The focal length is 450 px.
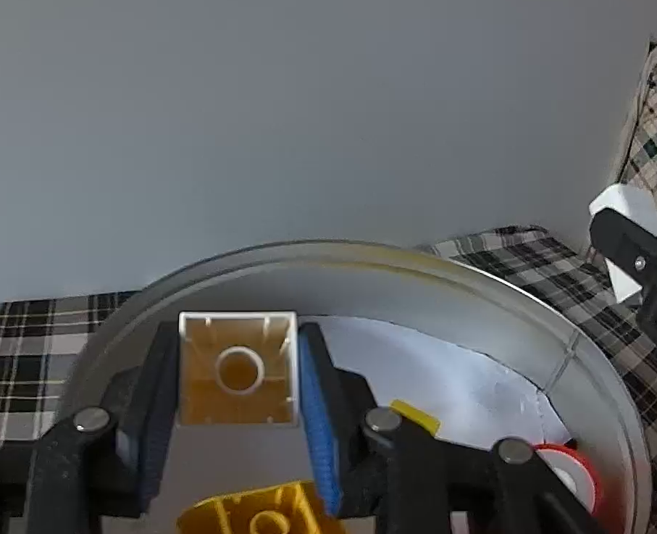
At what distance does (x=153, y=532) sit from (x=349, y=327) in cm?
19.5

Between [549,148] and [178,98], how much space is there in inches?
17.20

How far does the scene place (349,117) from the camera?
34.2 cm

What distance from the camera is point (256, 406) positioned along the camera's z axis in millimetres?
111

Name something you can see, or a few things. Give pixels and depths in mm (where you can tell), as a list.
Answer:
- white toy brick (237, 371): 113 mm
- charger (627, 207)
- round metal tin (605, 403)
- red-rimmed white tape roll (569, 469)

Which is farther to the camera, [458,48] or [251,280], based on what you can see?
[458,48]

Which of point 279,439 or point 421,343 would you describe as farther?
point 421,343

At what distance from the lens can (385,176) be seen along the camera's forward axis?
38.8 cm

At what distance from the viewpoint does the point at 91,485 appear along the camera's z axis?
61 mm

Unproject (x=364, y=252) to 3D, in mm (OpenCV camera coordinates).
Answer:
(24, -9, 300)

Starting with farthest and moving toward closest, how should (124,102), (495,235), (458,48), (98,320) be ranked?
(495,235)
(458,48)
(98,320)
(124,102)

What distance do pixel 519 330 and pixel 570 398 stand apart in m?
0.060

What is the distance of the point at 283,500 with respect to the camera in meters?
0.150

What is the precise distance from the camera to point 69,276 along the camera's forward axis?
0.293 m

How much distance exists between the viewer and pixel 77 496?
0.054 meters

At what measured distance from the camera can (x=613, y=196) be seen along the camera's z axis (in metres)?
0.164

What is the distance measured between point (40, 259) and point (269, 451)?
8.45 inches

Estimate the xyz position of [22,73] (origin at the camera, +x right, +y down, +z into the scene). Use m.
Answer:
(-0.189, -0.121, 0.212)
